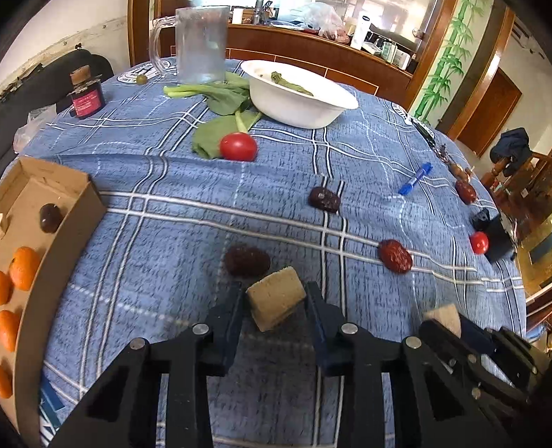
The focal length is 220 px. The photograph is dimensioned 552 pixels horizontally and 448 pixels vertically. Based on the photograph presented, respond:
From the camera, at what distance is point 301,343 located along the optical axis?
11.6cm

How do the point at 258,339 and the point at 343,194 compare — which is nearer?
the point at 258,339

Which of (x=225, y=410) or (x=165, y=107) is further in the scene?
(x=165, y=107)

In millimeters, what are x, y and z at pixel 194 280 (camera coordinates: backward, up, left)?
(-125, -35, 51)

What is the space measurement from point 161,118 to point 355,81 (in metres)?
0.722

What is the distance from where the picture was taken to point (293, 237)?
155 mm

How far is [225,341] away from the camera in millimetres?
71

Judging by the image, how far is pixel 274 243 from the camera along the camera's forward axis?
151 millimetres

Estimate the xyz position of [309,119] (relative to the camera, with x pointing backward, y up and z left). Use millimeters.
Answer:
(-225, 120, -39)

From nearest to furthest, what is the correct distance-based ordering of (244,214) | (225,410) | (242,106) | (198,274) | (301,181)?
(225,410) → (198,274) → (244,214) → (301,181) → (242,106)

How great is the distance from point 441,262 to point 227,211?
0.209 metres

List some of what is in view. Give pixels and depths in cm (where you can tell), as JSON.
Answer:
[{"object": "white bowl", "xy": [300, 102], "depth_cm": 19.8}, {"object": "blue plaid tablecloth", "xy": [171, 240], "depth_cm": 13.7}, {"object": "clear plastic jug", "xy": [201, 44]}, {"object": "small red-labelled bottle", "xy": [85, 97]}]

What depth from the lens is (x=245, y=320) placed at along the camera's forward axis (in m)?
0.118

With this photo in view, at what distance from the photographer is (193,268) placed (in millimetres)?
129

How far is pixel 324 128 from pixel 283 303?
0.230 metres

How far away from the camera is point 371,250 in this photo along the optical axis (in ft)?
0.530

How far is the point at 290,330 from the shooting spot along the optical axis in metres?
0.119

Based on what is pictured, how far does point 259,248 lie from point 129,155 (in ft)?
0.487
